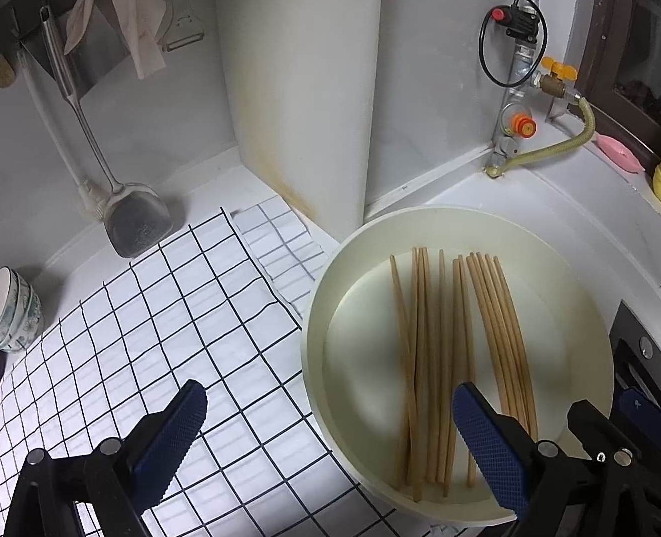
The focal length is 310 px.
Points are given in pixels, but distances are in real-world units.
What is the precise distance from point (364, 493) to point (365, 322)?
15.7cm

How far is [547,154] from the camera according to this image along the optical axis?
0.348 meters

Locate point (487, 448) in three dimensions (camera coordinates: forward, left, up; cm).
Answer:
(7.4, -4.9, -5.4)

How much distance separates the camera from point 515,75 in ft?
1.005

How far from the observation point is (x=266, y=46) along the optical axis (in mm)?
260

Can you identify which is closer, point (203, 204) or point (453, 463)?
point (453, 463)

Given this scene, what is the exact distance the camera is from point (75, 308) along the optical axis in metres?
0.303

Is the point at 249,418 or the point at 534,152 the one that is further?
the point at 534,152

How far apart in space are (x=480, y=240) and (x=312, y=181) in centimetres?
20.0

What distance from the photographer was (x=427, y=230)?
12.23 inches

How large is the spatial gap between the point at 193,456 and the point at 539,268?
0.407 meters

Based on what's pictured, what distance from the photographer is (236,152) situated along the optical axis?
0.473 m

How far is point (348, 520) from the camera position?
0.191 meters

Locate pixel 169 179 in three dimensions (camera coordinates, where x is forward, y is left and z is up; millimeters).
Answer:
(426, 254, 146)

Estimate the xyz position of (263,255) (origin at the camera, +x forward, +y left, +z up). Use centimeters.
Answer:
(36.6, 8.1, 1.7)

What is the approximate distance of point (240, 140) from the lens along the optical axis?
443mm

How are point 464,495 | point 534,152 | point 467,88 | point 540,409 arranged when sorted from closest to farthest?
point 464,495 → point 540,409 → point 467,88 → point 534,152

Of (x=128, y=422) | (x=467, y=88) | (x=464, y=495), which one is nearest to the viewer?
(x=464, y=495)

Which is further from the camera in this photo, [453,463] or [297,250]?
[297,250]

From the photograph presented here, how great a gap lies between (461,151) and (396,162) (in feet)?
0.516

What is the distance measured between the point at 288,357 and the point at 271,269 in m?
0.112

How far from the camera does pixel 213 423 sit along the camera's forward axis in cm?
24.7

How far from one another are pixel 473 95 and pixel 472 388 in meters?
0.398
